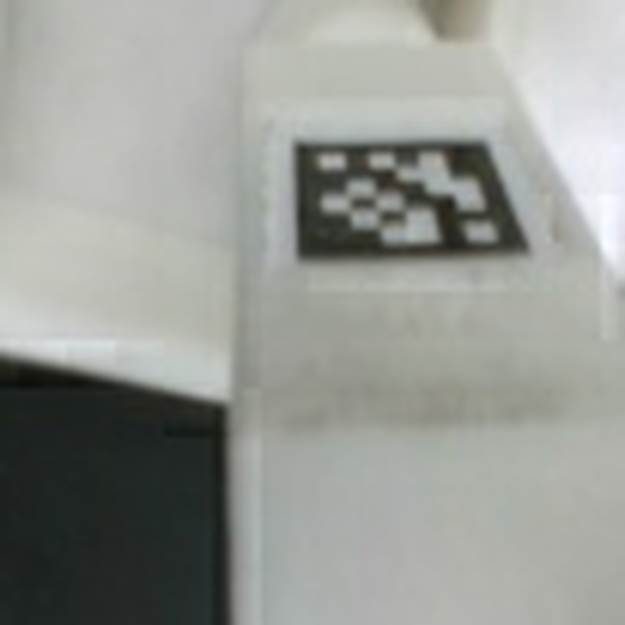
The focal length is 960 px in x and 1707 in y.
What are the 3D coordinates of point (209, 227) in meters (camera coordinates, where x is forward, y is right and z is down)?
(0.154, -0.016, -0.008)

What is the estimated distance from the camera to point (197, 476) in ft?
0.54

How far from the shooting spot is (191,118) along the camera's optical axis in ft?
0.49

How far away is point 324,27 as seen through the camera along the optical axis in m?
0.14

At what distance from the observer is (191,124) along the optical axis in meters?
0.15

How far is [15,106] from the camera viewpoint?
0.15 metres

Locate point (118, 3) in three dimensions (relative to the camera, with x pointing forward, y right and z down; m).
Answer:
(0.146, -0.029, -0.026)

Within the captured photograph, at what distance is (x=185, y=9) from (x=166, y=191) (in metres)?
0.02

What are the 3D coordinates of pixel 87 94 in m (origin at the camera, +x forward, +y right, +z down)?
(0.148, -0.034, -0.018)

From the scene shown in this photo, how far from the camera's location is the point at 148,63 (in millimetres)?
148

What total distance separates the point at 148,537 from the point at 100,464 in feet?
0.04

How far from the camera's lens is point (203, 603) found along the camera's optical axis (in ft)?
0.56

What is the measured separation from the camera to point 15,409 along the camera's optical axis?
160 mm

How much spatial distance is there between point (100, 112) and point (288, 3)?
30 mm

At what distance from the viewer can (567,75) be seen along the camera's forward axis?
0.12 m
